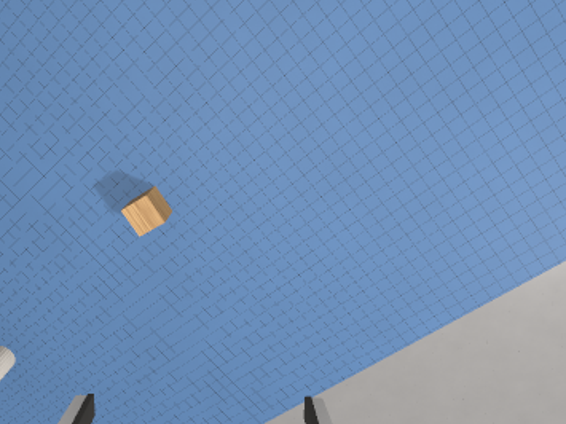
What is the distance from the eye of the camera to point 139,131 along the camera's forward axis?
29.9 cm

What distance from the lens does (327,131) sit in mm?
299

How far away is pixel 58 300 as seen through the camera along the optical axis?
0.344 meters

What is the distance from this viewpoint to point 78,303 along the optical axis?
0.345 m

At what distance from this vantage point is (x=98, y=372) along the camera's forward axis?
1.208 ft

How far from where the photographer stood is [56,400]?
0.381 m

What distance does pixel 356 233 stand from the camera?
1.057ft

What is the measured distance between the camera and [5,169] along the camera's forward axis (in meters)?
0.308
